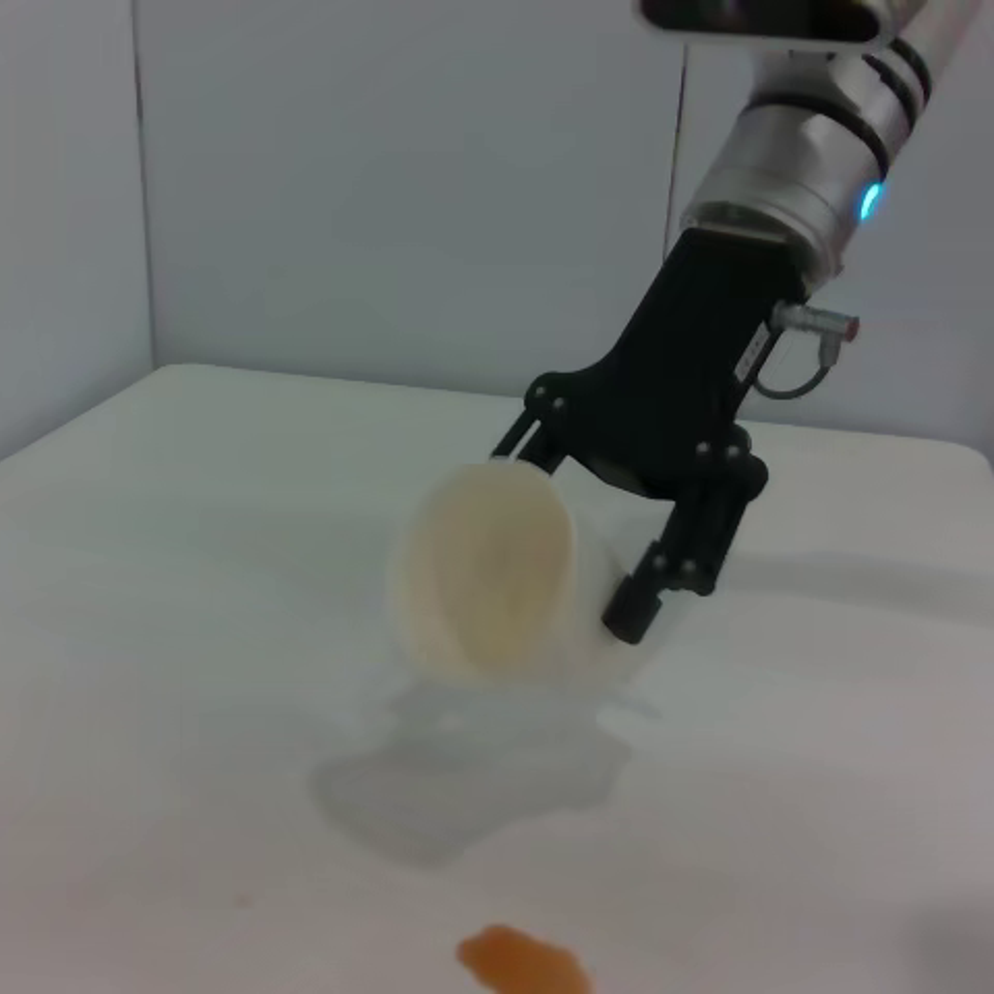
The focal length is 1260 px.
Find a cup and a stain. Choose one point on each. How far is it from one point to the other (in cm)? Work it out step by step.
Cup: at (487, 570), depth ≈ 43.0 cm
Stain: at (522, 959), depth ≈ 39.1 cm
Offset in the image plane ≈ 11.8 cm
Depth offset = 43.0 - 39.1 = 3.9 cm
Straight-line distance = √(offset in the image plane² + depth offset²) = √(11.8² + 3.9²) = 12.4 cm
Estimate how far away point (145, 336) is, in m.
0.959
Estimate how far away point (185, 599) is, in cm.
61.0
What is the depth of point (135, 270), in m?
0.924
